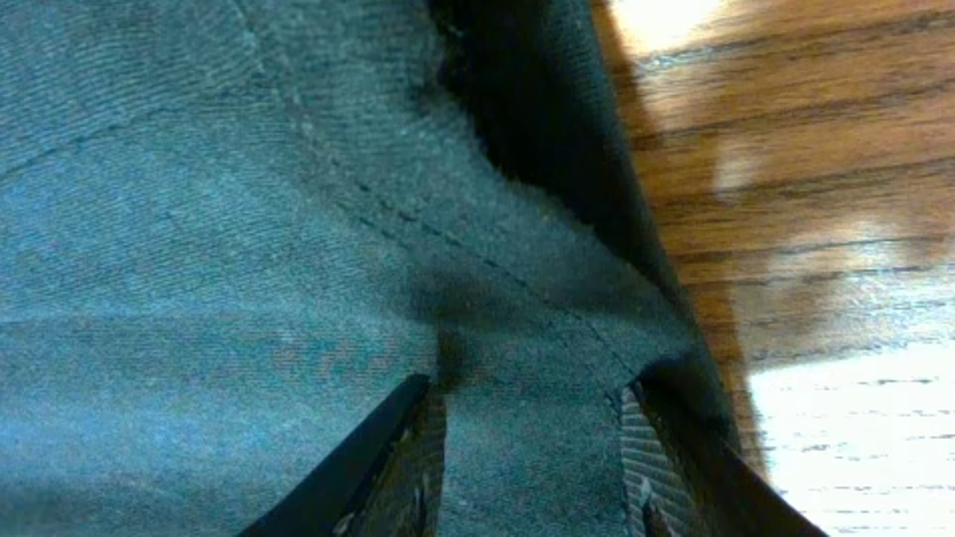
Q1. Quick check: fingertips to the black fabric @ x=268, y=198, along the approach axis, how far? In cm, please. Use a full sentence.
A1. Along the tool axis, the black fabric @ x=268, y=198 sits beyond the tool tip by 0.8 cm.

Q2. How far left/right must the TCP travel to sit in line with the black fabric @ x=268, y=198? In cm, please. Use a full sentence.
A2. The off-center distance of the black fabric @ x=268, y=198 from the gripper centerline is 3.6 cm left.

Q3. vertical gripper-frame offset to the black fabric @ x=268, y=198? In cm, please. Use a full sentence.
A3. Relative to where the jaws point in the wrist view, the black fabric @ x=268, y=198 is 3.1 cm up.

